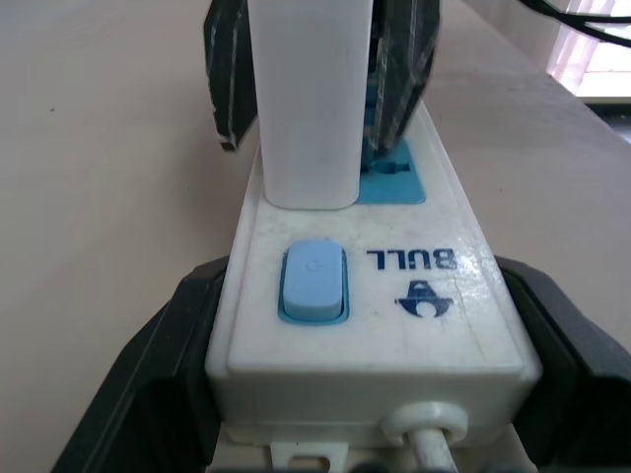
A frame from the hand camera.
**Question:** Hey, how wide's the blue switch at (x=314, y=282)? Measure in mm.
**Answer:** around 13 mm

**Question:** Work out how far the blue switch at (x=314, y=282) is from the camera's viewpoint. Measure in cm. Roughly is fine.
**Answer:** around 7 cm

